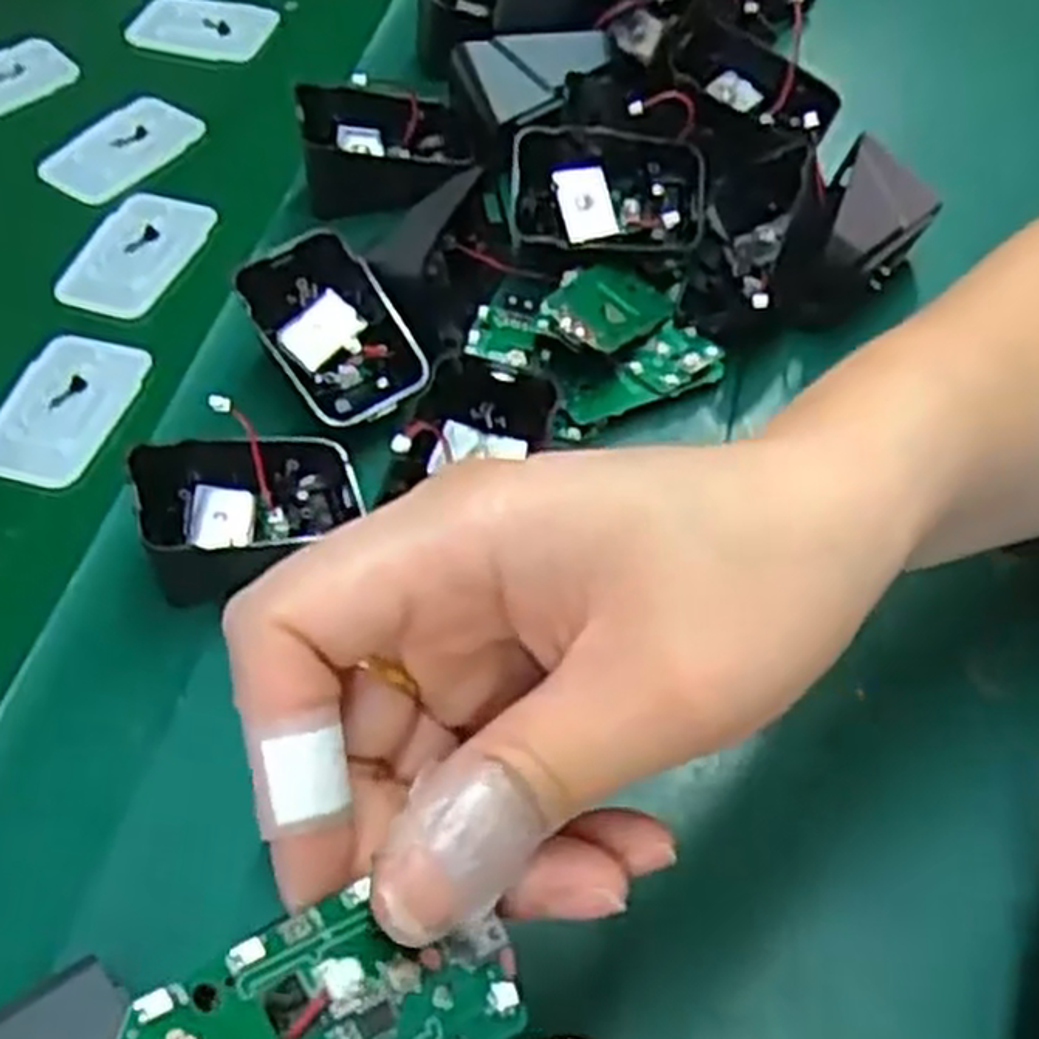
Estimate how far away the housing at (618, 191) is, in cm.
42.5
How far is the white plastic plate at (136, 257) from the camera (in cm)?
47.3
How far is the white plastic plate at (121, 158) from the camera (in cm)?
51.0
